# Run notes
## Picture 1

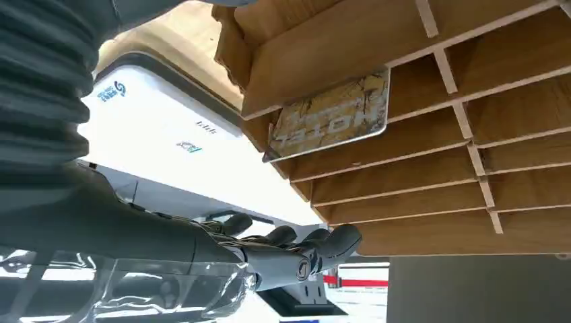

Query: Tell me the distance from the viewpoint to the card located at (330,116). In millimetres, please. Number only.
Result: 118
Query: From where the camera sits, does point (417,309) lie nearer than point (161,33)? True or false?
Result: False.
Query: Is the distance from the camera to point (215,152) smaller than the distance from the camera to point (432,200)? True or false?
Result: False.
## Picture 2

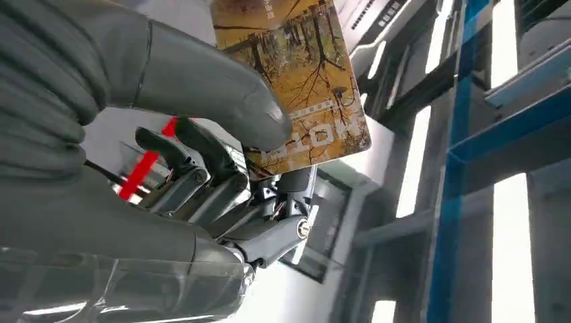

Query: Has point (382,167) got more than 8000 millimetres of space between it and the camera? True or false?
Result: False.
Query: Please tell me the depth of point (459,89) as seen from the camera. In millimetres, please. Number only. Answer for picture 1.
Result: 118
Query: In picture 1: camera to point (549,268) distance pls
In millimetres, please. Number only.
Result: 253
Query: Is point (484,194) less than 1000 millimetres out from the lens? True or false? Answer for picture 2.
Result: False.
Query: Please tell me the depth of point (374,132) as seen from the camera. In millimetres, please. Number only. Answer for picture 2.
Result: 3753
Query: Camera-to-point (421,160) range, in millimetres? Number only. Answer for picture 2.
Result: 2865
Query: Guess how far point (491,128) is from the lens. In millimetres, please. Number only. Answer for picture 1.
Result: 129
